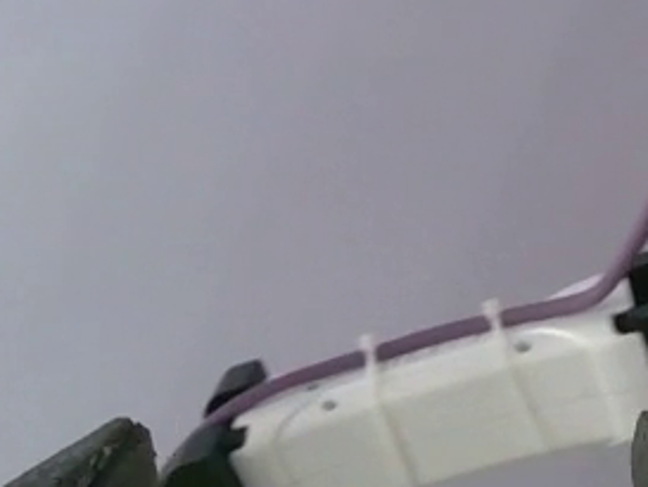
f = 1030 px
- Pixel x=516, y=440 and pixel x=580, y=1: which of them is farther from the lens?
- pixel x=580, y=1
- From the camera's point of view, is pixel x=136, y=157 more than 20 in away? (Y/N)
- Y
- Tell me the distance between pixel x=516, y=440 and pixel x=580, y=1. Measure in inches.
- 22.6 in
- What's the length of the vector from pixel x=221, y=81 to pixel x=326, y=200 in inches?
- 5.2 in
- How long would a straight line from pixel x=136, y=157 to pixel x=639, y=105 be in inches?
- 17.0 in
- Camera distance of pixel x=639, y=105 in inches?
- 34.6 in
